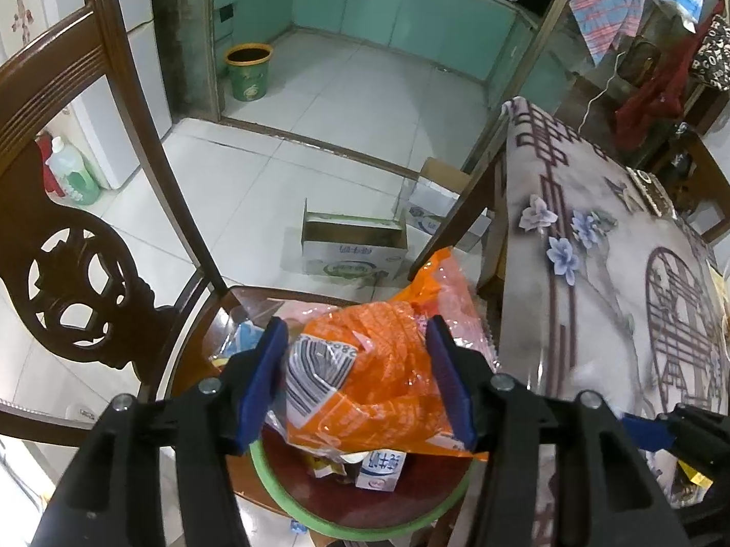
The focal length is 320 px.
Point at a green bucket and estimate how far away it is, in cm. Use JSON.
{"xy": [257, 61], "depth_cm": 133.7}
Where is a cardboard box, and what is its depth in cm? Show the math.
Position in the image: (339, 246)
Edge pixels: (301, 237), (406, 250)
Apparent size = sqrt((406 - 301)**2 + (250 - 237)**2) = 106 px
Actual size ~ 31.9 cm
Depth = focal length * actual size / apparent size = 320 * 31.9 / 106 = 96.3 cm
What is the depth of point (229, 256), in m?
1.045
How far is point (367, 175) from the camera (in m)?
1.365
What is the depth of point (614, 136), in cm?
86.9
